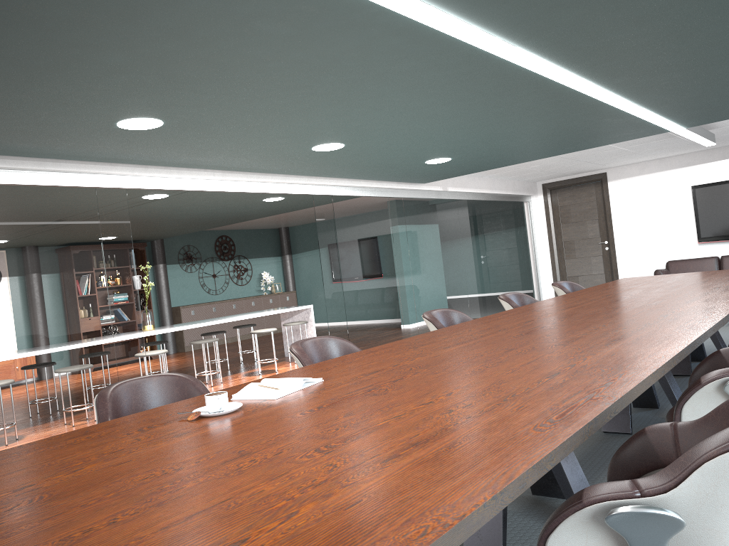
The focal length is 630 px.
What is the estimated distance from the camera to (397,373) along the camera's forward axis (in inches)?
85.5

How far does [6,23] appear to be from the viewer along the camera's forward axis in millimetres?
2105

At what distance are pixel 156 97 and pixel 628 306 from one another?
2.72m

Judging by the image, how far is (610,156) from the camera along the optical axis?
27.2 feet

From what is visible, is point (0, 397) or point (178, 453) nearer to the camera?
point (178, 453)

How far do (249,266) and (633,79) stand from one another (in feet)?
33.6

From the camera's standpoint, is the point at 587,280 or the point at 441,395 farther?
the point at 587,280

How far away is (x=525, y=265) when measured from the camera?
9.95 m

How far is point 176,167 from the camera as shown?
4886mm

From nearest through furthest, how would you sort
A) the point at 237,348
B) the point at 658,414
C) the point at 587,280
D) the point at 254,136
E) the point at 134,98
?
the point at 134,98, the point at 658,414, the point at 254,136, the point at 587,280, the point at 237,348

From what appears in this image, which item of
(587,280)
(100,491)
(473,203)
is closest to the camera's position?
(100,491)

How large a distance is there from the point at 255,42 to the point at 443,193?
228 inches

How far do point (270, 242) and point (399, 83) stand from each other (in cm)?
1064

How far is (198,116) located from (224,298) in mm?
9372

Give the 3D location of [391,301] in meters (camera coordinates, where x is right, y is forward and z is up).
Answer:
(0.30, 7.08, -0.32)

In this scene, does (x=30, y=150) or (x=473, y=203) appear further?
(x=473, y=203)

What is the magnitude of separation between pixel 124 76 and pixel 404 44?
1224 millimetres

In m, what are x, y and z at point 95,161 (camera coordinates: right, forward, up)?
(-1.86, 4.37, 0.77)

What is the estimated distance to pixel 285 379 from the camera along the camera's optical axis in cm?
214

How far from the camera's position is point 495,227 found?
926 centimetres

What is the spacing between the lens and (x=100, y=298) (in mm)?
4399

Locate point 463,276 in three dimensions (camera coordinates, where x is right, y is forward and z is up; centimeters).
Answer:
(132, 840, -5)

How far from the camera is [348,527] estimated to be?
0.91 m
